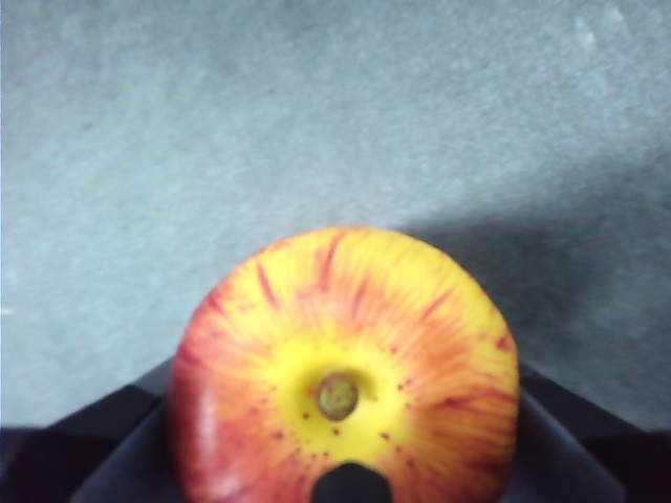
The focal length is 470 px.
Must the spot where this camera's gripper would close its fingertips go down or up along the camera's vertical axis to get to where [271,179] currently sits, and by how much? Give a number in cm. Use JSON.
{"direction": "up", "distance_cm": 4.7}

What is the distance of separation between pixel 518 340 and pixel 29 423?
147 millimetres

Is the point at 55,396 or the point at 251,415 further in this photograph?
the point at 55,396

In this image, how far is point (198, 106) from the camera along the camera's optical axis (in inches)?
5.73

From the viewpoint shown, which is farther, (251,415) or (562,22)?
(562,22)

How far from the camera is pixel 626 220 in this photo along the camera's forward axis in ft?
0.441

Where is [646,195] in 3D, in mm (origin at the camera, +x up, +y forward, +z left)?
(16, 134, -86)

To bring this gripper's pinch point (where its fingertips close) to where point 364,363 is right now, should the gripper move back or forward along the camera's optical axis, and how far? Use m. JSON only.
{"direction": "back", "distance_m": 0.057}

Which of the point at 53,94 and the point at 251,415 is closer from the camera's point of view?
the point at 251,415

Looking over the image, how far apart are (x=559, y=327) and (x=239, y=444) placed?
9.8 cm

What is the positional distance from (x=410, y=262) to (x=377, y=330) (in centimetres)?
1.3

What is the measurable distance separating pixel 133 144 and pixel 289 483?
0.115 metres

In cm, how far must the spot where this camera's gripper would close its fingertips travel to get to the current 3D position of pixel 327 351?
5.8

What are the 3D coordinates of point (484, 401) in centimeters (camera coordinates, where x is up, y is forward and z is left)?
(-2.4, 7.4, -2.2)

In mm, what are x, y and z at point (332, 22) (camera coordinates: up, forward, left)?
(69, 144, 3)

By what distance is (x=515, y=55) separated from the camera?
0.139 m

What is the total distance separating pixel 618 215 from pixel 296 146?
95mm

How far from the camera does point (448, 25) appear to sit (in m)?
0.142

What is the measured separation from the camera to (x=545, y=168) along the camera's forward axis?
0.449 feet

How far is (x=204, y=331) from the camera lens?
81 mm

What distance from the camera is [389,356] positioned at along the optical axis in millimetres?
76

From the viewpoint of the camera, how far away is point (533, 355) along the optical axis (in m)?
0.134

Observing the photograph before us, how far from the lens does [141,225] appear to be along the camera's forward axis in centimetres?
14.4

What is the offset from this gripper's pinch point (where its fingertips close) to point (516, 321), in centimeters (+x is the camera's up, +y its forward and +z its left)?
(0.6, 0.1, -4.9)

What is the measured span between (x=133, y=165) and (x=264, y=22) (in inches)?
2.34
